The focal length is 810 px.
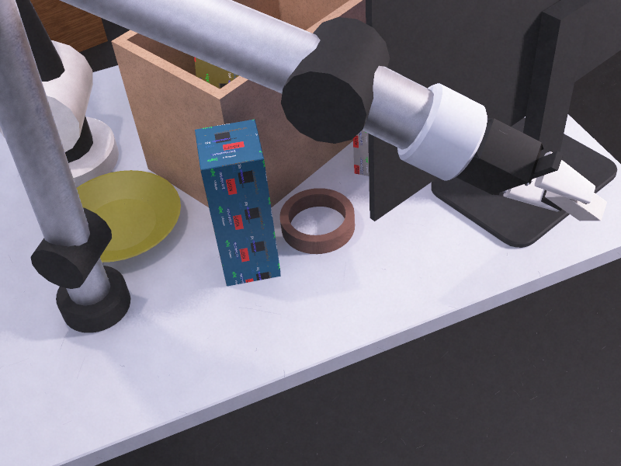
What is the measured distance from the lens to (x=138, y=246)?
1.07 metres

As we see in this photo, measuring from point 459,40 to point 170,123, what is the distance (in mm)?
408

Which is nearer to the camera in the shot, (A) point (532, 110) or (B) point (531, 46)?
(B) point (531, 46)

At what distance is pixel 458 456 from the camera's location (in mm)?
1774

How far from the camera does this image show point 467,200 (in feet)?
3.57

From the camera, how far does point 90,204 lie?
113.3 cm

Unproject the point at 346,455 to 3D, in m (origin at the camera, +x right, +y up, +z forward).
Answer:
(0.080, -0.493, 1.793)

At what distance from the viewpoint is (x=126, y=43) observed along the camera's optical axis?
1024mm

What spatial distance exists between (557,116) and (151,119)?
0.53 meters

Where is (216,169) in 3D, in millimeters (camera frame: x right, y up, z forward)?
(-103, 69, 884)

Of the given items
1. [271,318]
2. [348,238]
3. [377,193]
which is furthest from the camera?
[348,238]

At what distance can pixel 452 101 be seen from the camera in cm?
60.3

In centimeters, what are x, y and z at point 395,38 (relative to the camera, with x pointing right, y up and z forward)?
(7.9, 18.2, 75.5)

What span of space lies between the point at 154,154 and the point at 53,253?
29.3 cm

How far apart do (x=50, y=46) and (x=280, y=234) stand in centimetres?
39.0

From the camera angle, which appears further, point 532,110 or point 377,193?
point 532,110

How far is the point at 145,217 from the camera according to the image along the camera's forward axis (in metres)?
1.12

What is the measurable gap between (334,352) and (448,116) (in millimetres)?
423

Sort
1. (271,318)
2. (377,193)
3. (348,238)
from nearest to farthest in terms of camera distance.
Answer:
1. (377,193)
2. (271,318)
3. (348,238)

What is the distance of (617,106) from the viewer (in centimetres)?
254.7

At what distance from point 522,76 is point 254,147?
328mm

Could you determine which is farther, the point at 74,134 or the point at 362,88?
the point at 74,134

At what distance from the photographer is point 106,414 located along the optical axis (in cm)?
91.0
